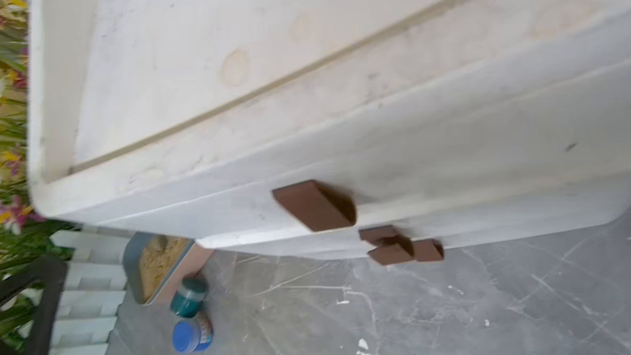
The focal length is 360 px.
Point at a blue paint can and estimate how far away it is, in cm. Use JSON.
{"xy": [194, 331], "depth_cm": 40.0}
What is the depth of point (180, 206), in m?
0.152
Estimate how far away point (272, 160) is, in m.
0.113
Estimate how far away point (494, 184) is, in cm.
15.0
